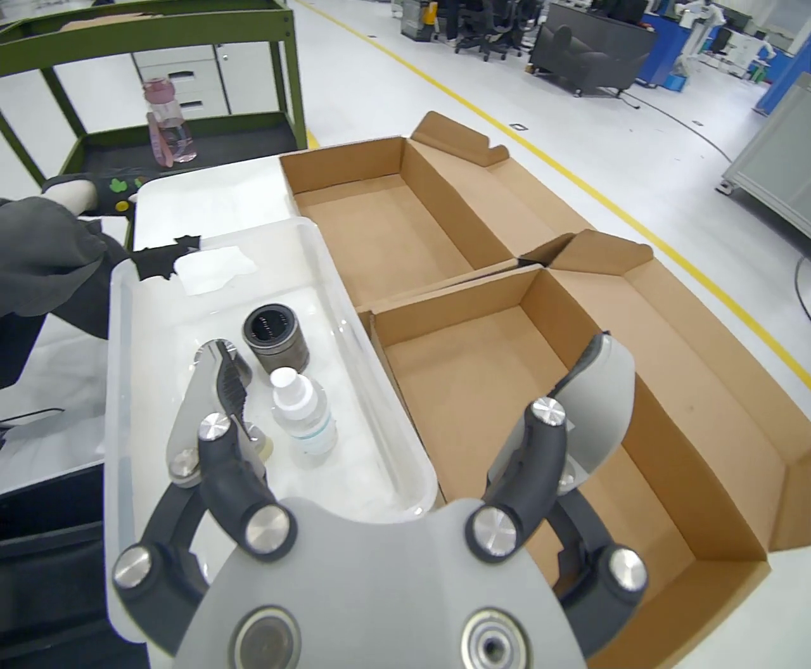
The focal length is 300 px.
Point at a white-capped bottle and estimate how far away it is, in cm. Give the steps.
Location: (302, 412)
Edges: (276, 419), (328, 402)
Span in pixels = sqrt((328 - 276)**2 + (419 - 402)**2) = 55 px
Actual span ~ 3.7 cm
Distance from the camera = focal length * actual span / span in pixels = 300 * 3.7 / 55 = 20.2 cm
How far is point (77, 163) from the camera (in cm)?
80.5
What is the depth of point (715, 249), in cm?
160.5
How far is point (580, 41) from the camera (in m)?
2.608
